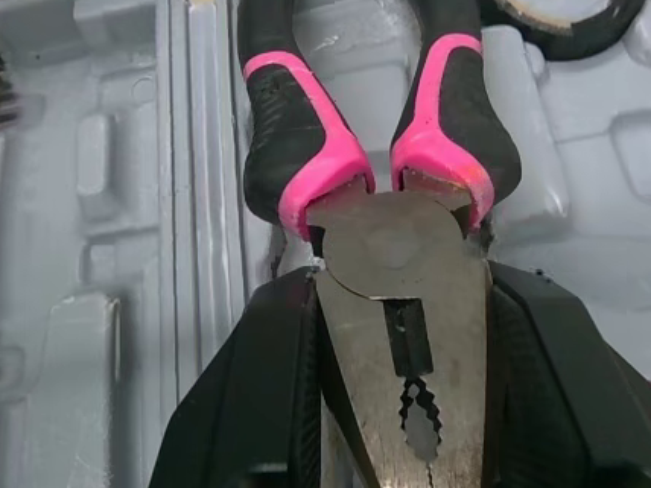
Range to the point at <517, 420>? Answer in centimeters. 7.6
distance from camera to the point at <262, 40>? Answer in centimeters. 12.6
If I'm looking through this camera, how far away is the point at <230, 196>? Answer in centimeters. 14.4
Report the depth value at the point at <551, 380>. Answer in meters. 0.065
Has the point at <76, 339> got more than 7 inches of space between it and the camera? No.
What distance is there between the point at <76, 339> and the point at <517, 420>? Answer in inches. 4.0
